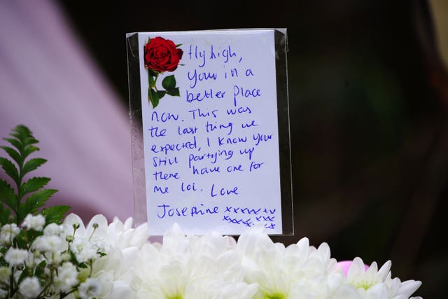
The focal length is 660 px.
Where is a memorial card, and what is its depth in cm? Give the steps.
Pixel: (211, 130)
Edge pixels: (198, 31), (225, 234)
Size in the image = sqrt((225 - 198)^2 + (234 - 31)^2) = 205 px
Real size ≈ 10.1 cm
Distance = focal length * real size / size in the image = 660 * 10.1 / 205 = 32.5 cm
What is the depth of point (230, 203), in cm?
32.5
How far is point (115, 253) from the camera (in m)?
0.291
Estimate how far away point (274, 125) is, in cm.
32.5
